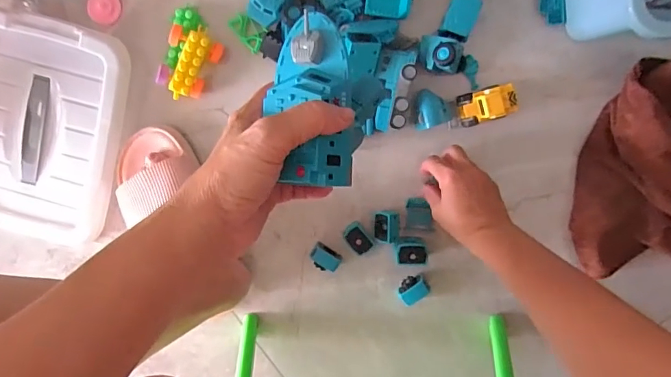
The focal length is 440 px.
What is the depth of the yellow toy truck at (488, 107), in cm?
51.8
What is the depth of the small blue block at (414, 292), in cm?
54.8
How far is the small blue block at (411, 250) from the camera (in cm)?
53.9
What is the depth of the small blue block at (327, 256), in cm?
55.0
